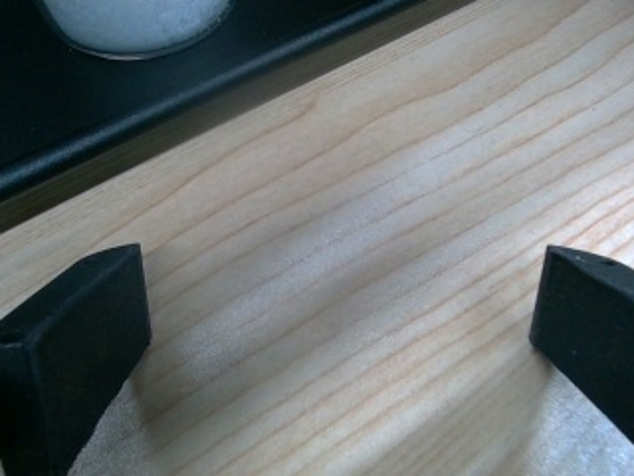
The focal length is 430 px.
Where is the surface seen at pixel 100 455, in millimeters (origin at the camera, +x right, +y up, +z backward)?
(-46, -46, -88)

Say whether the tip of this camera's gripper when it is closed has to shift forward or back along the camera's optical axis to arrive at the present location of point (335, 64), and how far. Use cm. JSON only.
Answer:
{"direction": "forward", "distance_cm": 3.4}

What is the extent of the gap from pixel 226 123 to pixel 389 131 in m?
0.052

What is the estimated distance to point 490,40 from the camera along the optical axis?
0.156 metres

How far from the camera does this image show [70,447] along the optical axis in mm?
66

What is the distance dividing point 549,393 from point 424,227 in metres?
0.053

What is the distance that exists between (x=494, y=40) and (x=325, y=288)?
0.111 meters

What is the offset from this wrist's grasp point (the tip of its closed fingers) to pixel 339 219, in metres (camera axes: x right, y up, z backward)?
(0.003, 0.013, -0.012)

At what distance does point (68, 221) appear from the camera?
121 mm

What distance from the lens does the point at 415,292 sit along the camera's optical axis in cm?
11.9

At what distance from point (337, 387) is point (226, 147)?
0.255ft

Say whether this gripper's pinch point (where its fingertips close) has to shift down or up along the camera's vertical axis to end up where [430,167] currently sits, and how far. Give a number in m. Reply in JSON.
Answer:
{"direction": "up", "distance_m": 0.029}

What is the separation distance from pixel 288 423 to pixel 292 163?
0.073 m

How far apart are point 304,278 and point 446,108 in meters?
0.075

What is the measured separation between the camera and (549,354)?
95 millimetres

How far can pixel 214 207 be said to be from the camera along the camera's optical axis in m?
0.125

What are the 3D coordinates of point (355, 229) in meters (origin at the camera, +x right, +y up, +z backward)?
(0.011, 0.003, -0.125)

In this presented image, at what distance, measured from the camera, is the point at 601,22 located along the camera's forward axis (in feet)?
0.534

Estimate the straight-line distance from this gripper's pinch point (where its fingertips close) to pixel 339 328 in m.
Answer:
0.016

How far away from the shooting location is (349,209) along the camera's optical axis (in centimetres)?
12.7

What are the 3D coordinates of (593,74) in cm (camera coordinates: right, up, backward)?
(9.6, 5.7, -15.3)

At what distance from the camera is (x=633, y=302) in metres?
0.071

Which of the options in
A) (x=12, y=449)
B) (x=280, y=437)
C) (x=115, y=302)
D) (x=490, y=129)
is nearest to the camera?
(x=12, y=449)

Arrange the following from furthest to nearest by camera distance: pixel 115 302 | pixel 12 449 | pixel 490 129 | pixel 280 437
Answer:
pixel 490 129, pixel 280 437, pixel 115 302, pixel 12 449

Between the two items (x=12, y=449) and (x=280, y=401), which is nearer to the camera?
(x=12, y=449)

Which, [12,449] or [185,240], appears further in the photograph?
[185,240]

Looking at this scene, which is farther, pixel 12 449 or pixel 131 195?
pixel 131 195
